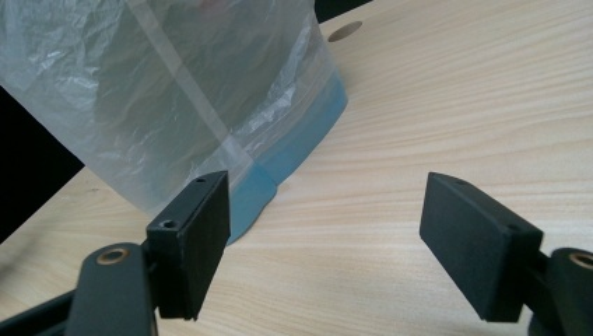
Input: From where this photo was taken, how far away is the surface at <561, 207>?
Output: 5.0 in
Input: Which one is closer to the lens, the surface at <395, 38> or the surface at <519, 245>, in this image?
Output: the surface at <519, 245>
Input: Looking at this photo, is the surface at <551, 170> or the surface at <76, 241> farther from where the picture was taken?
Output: the surface at <76, 241>
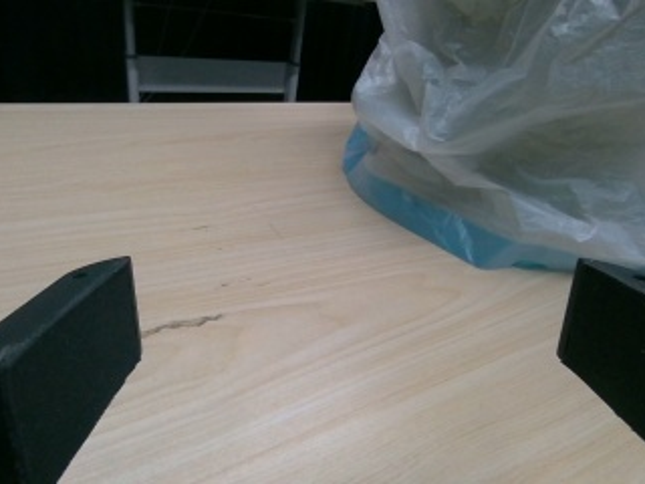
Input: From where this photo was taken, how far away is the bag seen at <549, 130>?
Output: 10.4 in
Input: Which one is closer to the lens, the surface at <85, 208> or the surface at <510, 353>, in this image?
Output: the surface at <510, 353>
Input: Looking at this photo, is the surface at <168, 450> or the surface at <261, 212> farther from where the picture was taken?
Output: the surface at <261, 212>
